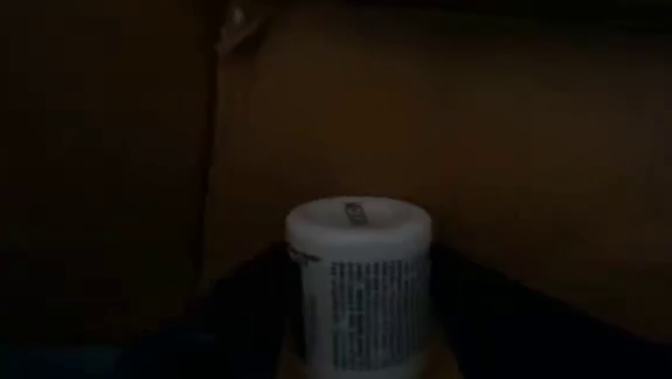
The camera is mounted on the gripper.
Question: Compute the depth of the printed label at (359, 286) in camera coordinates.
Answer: approximately 8.6 centimeters

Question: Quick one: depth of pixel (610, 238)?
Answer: approximately 10.0 centimeters

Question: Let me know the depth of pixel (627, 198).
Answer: approximately 9.7 centimeters

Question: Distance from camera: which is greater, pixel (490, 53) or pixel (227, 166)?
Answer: pixel (227, 166)

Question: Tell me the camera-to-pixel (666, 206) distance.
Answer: approximately 9.5 centimeters

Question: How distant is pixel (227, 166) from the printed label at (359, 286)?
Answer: approximately 6.0 centimeters

